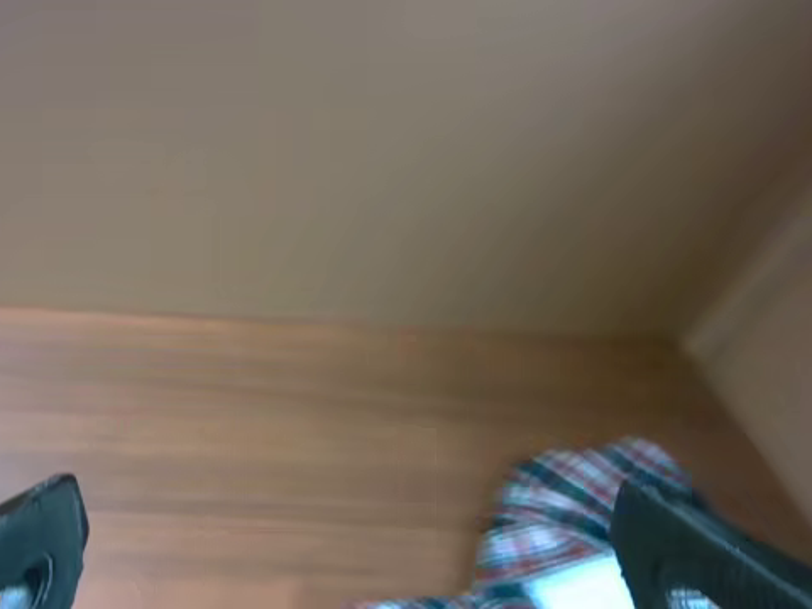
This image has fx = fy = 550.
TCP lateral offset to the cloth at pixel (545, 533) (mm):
right 137
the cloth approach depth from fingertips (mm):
232
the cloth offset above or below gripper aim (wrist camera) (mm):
down 258
